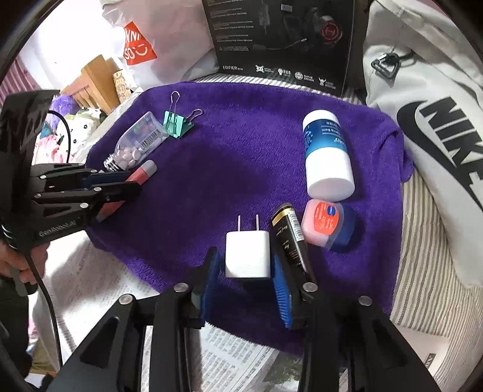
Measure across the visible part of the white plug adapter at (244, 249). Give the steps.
Real span ≈ 2.6 cm
Endpoints: (225, 250), (269, 248)
Span in the image = √((269 − 225)² + (250 − 248)²) = 44 px
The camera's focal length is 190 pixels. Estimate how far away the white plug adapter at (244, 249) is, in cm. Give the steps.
Distance = focal length × real span ÷ span in the image = 190 × 2.6 ÷ 44 = 11.2 cm
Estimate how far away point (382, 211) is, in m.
0.10
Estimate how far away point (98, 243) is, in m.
0.14
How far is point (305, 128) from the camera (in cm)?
14.3
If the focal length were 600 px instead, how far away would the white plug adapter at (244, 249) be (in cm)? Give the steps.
Distance = focal length × real span ÷ span in the image = 600 × 2.6 ÷ 44 = 35.5 cm
